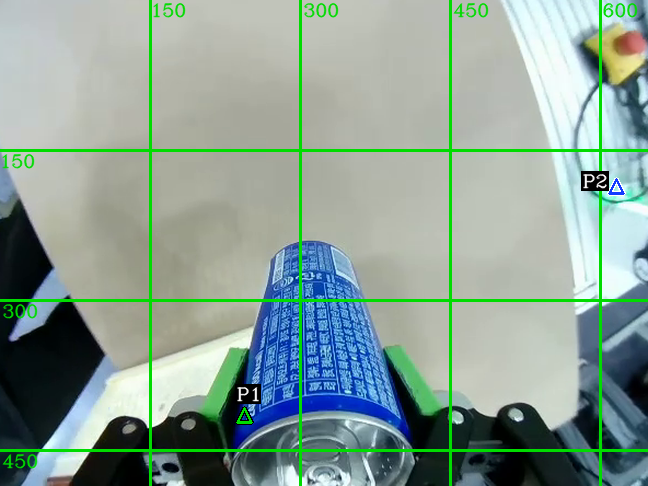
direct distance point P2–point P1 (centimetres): 69.4
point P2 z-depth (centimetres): 54.0
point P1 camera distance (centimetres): 10.2
